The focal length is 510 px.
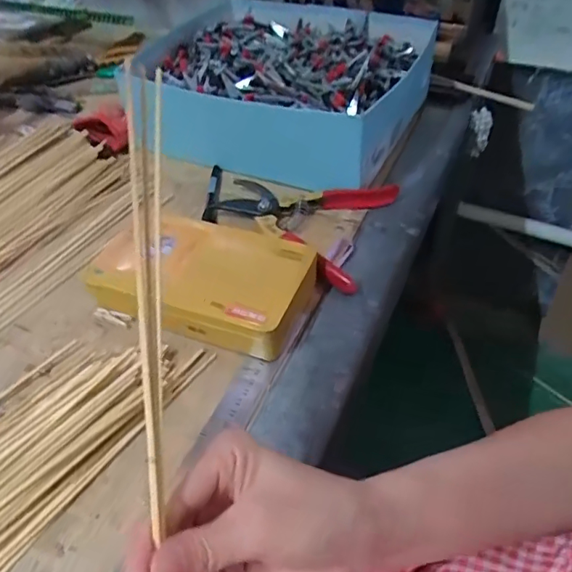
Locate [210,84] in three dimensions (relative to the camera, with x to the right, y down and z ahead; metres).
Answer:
(-0.083, -0.223, 0.568)

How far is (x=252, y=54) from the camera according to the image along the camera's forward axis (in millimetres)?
620

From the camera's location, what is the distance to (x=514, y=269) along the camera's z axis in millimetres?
1283

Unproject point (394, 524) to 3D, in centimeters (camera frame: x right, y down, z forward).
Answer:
(5.6, 12.3, 26.4)

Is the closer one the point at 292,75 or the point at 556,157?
the point at 292,75

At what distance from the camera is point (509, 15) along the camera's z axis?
851mm

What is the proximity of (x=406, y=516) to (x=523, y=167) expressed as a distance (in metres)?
0.929

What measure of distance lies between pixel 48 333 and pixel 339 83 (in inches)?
15.16

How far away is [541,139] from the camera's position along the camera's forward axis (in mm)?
979

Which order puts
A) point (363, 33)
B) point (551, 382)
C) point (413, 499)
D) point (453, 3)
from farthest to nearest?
point (551, 382) > point (453, 3) > point (363, 33) > point (413, 499)

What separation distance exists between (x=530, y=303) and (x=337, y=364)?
44.34 inches

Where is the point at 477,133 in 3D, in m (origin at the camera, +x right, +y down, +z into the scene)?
(0.272, -0.217, 0.731)

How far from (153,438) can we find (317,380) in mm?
189

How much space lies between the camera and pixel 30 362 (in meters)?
0.426

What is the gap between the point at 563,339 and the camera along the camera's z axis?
1147mm

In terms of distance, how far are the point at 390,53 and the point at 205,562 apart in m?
0.592

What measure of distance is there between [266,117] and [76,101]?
0.370m

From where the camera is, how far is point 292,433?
0.368m

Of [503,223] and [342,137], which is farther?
[503,223]

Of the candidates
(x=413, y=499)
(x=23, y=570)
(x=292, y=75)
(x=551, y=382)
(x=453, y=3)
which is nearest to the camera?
(x=413, y=499)

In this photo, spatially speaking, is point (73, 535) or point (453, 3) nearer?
point (73, 535)

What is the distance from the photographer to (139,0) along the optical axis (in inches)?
34.84

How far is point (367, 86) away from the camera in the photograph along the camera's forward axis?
566 mm
